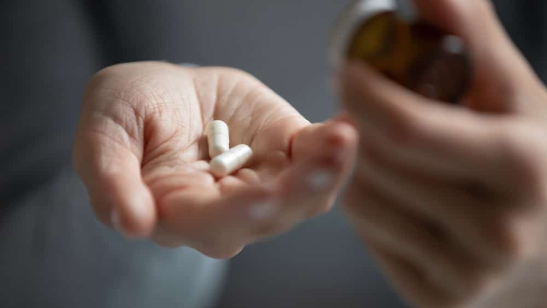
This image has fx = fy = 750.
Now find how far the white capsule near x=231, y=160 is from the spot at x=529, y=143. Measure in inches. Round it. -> Around 5 inches.
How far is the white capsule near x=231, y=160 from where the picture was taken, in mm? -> The camera is 322 millimetres from the white capsule near x=231, y=160.
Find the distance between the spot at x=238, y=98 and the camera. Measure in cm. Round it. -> Maybe 39 centimetres.
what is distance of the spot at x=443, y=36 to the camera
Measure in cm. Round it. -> Maybe 25 centimetres.
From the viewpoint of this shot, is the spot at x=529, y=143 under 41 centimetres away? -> yes
